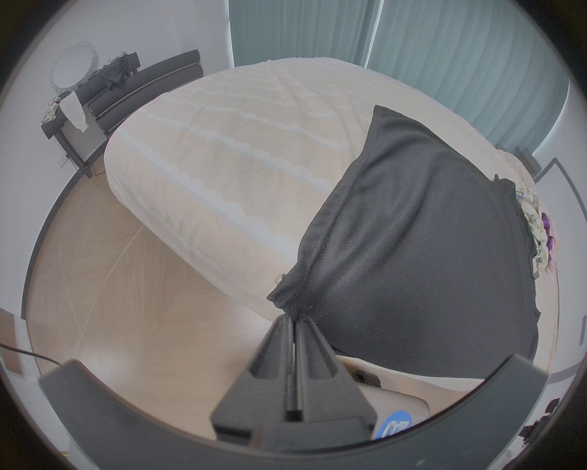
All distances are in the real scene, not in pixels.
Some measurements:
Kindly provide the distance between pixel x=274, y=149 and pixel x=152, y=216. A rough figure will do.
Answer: Around 207 mm
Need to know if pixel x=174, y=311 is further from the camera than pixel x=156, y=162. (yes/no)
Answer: Yes
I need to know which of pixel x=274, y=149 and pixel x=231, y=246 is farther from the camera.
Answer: Pixel x=274, y=149
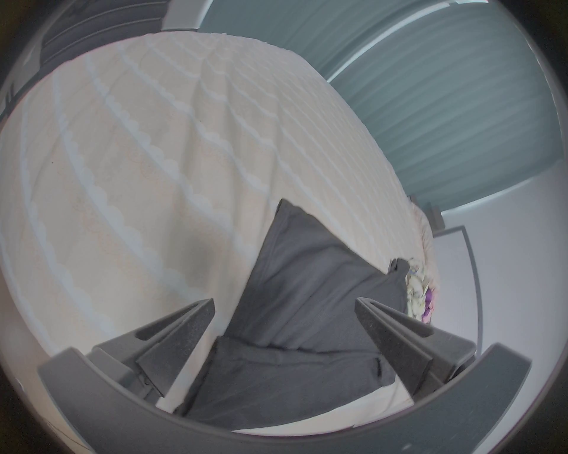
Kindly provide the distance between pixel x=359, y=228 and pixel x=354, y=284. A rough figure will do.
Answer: Around 142 mm
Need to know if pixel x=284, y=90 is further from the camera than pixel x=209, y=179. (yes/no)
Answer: Yes
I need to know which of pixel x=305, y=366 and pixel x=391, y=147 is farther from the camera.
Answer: Pixel x=391, y=147
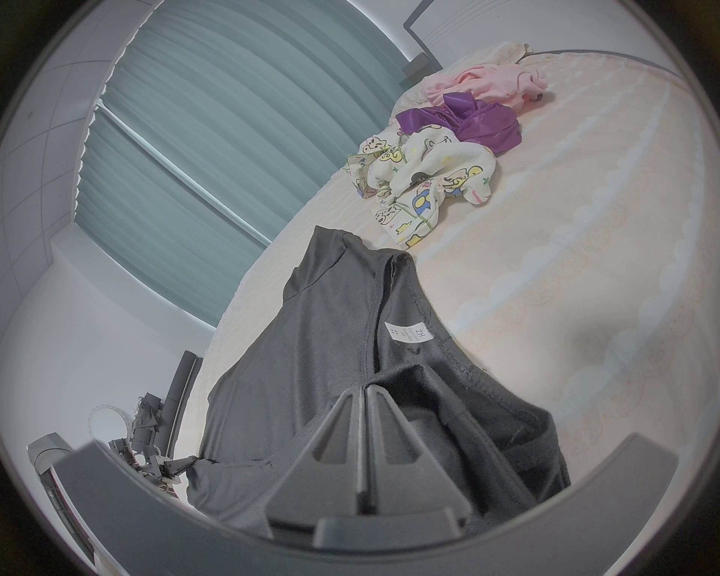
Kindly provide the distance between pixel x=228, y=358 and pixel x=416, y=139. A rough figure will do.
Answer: Around 683 mm
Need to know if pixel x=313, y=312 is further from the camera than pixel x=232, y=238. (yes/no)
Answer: No
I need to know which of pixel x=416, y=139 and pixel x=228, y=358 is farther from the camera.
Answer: Pixel x=228, y=358
